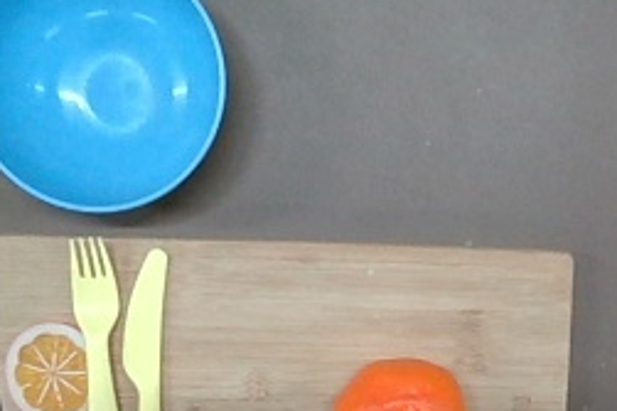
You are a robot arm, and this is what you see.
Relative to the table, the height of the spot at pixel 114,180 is 1 in.
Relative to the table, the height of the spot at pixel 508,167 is 0 in.
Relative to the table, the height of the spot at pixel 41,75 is 1 in.
